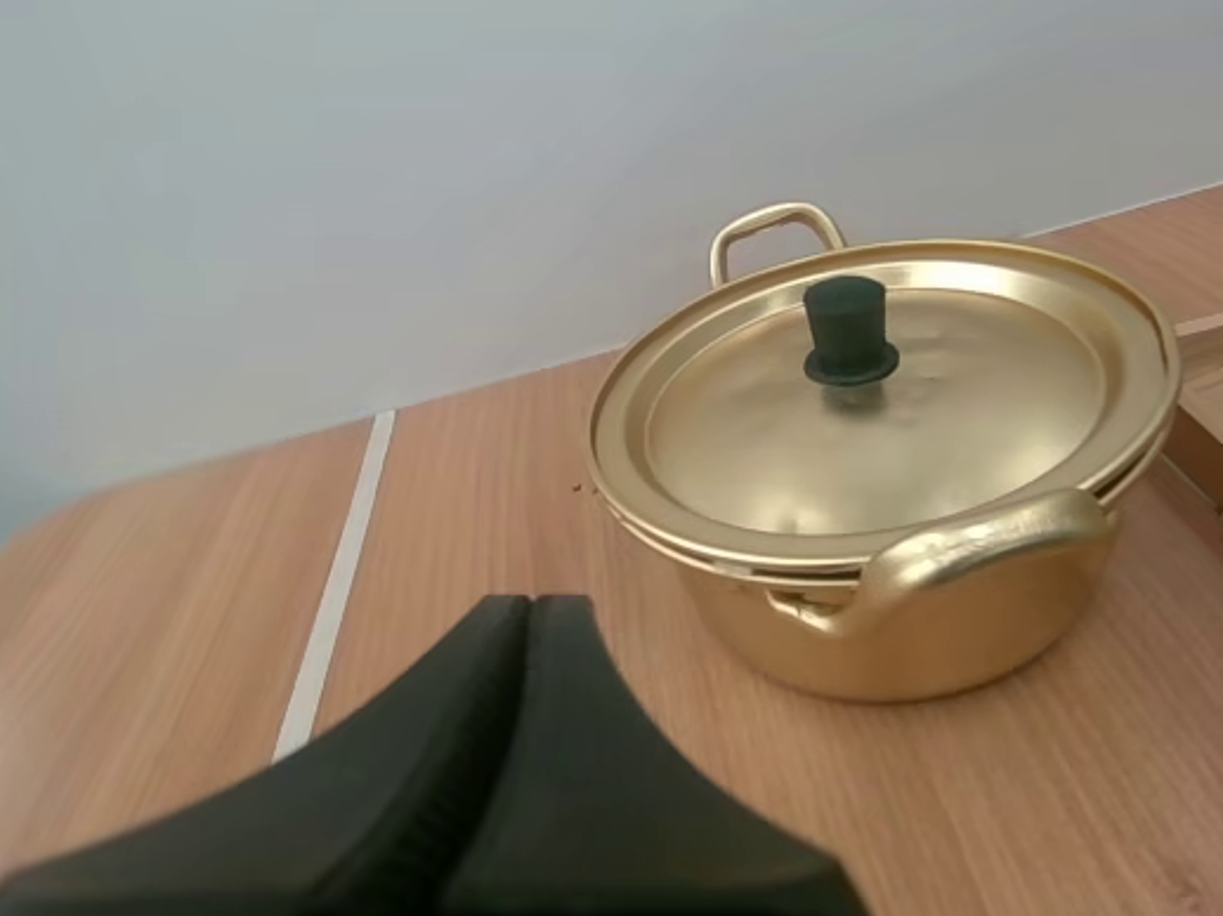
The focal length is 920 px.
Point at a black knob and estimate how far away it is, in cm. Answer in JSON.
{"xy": [851, 331], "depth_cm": 25.8}
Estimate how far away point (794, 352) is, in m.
0.29
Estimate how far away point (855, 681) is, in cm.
25.0
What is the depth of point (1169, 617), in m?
0.26
